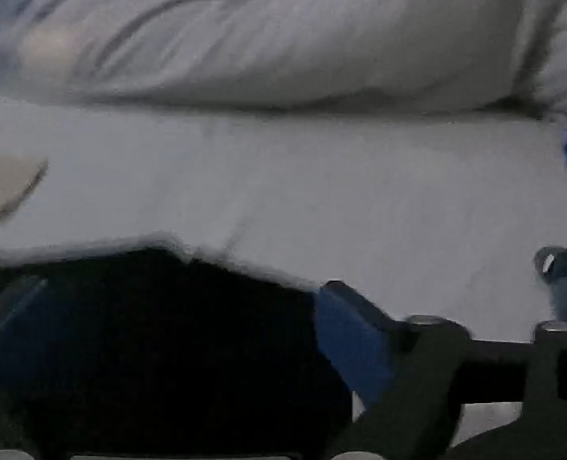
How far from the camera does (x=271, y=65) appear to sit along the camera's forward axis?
704 mm

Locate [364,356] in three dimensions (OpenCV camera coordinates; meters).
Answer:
(0.014, 0.022, 0.104)

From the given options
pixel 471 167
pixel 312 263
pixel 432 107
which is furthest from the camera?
pixel 432 107

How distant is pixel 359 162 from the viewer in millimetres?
658

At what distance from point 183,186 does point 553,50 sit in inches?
23.75

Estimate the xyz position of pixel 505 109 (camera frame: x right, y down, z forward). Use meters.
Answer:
(0.351, -0.175, 0.885)

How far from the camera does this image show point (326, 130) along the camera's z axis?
722 millimetres

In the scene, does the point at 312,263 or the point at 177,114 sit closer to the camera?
the point at 312,263

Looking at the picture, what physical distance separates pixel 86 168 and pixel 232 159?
0.15 m

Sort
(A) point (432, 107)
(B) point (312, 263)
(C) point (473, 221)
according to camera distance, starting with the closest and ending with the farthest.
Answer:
(B) point (312, 263), (C) point (473, 221), (A) point (432, 107)

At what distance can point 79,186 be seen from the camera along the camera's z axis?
52.7 cm

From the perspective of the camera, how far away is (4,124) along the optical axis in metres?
0.63

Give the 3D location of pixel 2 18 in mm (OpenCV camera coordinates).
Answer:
(-370, -276, 702)

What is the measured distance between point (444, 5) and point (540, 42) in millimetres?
200

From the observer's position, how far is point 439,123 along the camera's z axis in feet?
2.63

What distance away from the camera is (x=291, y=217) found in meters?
0.53

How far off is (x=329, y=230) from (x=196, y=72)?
29.6 centimetres

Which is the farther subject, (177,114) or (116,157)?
(177,114)

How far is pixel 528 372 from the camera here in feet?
0.27

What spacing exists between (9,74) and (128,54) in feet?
0.55

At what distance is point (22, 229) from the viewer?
45.6 centimetres

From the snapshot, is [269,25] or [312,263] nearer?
[312,263]

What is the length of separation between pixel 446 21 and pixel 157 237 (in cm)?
48.7
